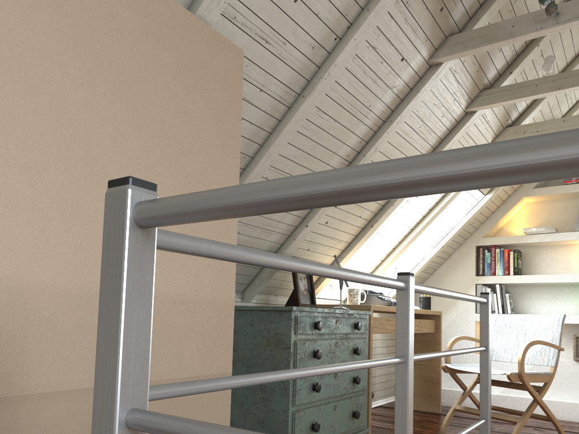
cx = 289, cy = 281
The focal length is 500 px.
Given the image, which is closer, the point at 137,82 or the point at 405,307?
the point at 405,307

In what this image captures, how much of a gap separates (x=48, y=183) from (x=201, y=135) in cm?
49

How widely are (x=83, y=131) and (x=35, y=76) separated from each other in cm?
14

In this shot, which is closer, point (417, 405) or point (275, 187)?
point (275, 187)

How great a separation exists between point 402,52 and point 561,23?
23.7 inches

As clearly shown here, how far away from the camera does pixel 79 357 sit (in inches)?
42.3

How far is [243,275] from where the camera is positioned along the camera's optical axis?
2.66 metres

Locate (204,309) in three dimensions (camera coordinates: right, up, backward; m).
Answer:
(-0.24, -0.08, -1.39)

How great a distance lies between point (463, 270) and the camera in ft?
14.3

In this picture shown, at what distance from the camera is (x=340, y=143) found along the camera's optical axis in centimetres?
230

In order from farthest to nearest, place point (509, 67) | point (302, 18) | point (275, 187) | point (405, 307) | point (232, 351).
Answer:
point (509, 67), point (302, 18), point (232, 351), point (405, 307), point (275, 187)

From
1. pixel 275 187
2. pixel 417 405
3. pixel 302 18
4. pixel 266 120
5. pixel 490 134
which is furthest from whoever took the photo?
pixel 417 405

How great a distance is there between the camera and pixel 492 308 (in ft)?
13.8

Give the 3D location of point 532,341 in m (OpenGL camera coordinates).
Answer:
(1.38, -0.34, -2.83)

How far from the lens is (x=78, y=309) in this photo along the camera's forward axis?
3.53 feet

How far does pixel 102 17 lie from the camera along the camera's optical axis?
114 cm

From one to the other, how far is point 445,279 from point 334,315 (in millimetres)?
2270

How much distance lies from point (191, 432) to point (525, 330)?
3.31 meters

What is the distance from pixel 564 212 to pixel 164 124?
3.86 metres

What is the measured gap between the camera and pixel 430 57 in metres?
2.21

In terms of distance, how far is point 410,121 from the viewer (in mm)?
2493

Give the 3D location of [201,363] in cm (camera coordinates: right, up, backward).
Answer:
(-25, -23, -138)

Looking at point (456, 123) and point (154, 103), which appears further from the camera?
point (456, 123)
